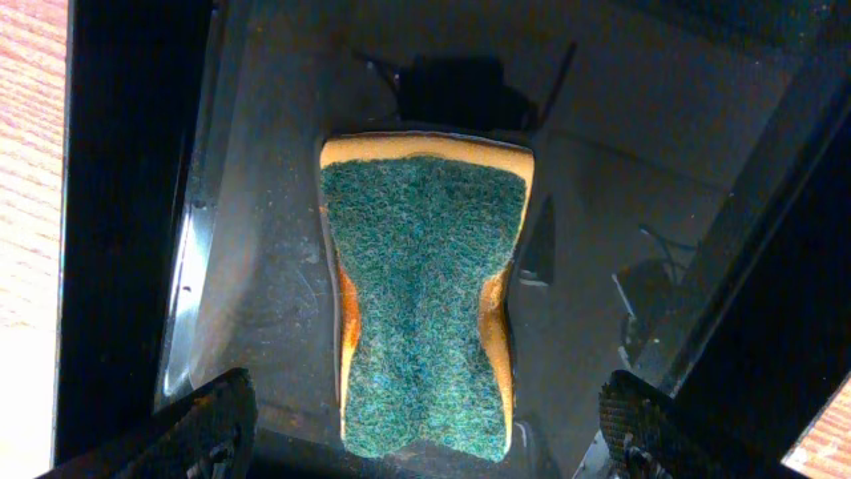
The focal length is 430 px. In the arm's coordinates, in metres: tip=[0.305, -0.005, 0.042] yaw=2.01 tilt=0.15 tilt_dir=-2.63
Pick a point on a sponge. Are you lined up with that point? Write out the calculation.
Sponge: pixel (423, 192)
Going straight down, the gripper lands at: (434, 335)
Error right in the picture ≈ -0.003 m
Error up in the picture ≈ 0.040 m
Picture right, in the arm's axes = (cos(yaw), sin(yaw)) = (cos(2.01), sin(2.01)) = (-0.425, 0.905)
Picture up, in the arm's axes = (-sin(yaw), cos(yaw)) = (-0.905, -0.425)
Move = error right * picture right + error up * picture up = -0.003 * (-0.425, 0.905) + 0.040 * (-0.905, -0.425) = (-0.035, -0.020) m
New position = tip + move = (0.305, -0.005) + (-0.035, -0.020) = (0.270, -0.025) m
Length of the move = sqrt((-0.035)^2 + (-0.020)^2) = 0.040 m
Lined up (within 0.02 m)? 0.040 >= 0.02, so no
